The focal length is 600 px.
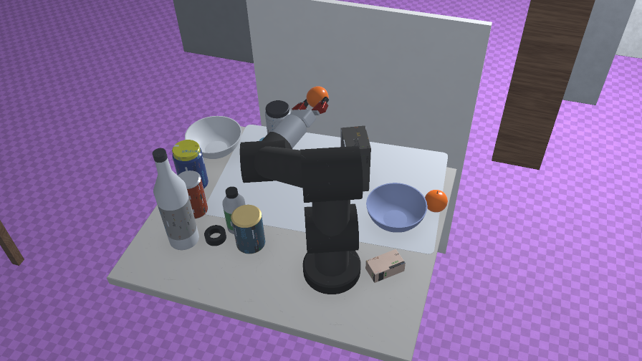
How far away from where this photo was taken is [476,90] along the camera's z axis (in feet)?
6.255

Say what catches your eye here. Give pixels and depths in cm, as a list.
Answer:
- jar (189, 159): 156.9 cm
- bottle (174, 204): 140.0 cm
- box (385, 266): 142.7 cm
- bowl (396, 207): 159.5 cm

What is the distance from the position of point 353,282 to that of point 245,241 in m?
0.282

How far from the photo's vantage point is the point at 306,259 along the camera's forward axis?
1445 mm

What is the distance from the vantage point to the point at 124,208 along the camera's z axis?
8.943 feet

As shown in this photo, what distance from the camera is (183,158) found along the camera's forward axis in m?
1.564

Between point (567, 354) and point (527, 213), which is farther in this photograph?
point (527, 213)

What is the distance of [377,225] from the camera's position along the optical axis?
1.508m

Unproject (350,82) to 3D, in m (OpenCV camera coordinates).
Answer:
(0.099, -0.335, 2.039)

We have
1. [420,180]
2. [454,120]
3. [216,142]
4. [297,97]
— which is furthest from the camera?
[297,97]

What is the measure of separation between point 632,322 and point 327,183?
1696 mm

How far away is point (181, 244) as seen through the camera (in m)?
1.503

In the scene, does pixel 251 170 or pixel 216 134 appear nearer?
pixel 251 170

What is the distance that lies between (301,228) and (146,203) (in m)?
1.402

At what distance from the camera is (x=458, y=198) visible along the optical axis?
2.721 metres

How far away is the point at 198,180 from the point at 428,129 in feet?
2.939

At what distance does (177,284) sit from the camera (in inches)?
56.93

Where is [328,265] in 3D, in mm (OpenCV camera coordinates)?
(17, 195, 1379)
